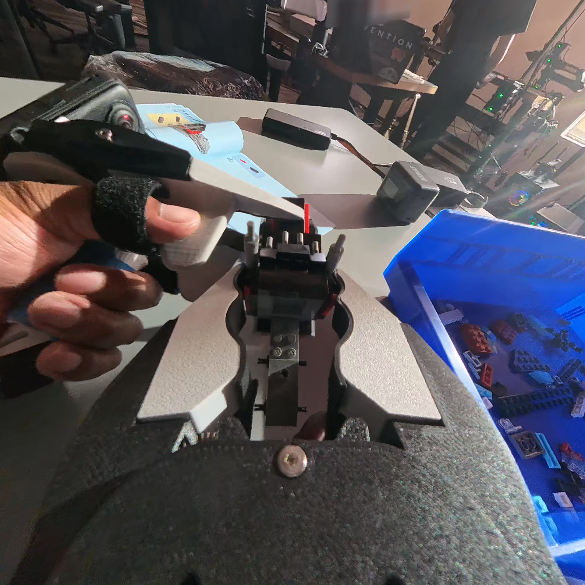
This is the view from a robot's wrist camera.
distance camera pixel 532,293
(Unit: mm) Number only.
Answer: 299
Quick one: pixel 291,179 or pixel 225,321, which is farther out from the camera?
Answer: pixel 291,179
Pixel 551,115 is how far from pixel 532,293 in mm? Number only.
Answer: 2929
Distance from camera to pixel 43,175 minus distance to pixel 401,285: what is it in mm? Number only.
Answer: -100
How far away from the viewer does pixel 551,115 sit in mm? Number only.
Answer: 2033
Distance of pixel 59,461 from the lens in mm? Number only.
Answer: 132
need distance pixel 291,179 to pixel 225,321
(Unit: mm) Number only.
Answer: 336
